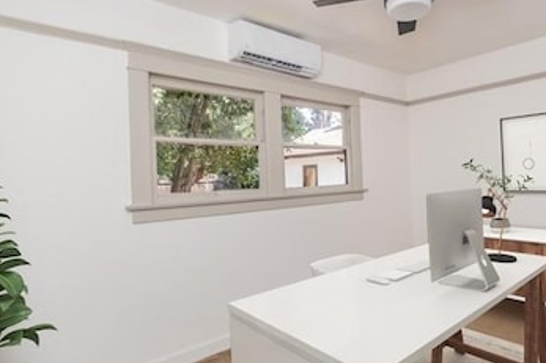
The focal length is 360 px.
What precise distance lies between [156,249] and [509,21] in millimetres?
3328

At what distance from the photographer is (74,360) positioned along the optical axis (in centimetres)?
253

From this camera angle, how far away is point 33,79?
244 centimetres

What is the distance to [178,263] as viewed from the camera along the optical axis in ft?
9.37

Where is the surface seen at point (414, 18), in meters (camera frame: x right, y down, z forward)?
(0.82, -0.93, 1.85)

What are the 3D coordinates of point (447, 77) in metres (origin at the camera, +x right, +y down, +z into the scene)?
(2.07, -1.22, 3.77)

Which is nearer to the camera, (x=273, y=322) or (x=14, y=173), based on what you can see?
(x=273, y=322)

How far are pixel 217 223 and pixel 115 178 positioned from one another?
0.79 metres

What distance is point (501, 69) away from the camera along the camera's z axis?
3.22m

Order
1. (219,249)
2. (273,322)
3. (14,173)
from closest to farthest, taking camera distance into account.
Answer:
(273,322) < (14,173) < (219,249)

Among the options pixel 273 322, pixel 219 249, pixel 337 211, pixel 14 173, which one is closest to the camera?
pixel 273 322

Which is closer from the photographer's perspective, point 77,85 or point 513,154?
point 77,85

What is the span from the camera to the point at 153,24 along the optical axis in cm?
273

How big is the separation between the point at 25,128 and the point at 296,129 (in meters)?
2.04

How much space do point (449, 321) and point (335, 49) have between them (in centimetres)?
292

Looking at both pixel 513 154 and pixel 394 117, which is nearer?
pixel 513 154

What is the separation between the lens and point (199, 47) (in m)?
2.89

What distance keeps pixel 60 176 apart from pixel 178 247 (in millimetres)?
864

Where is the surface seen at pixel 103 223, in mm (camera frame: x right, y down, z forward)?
(-1031, 265, 2616)

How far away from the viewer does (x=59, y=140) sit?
2.49 metres

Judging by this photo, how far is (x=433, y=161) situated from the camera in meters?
4.03

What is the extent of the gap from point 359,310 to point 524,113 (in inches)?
118

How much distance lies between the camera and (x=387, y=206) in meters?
4.10
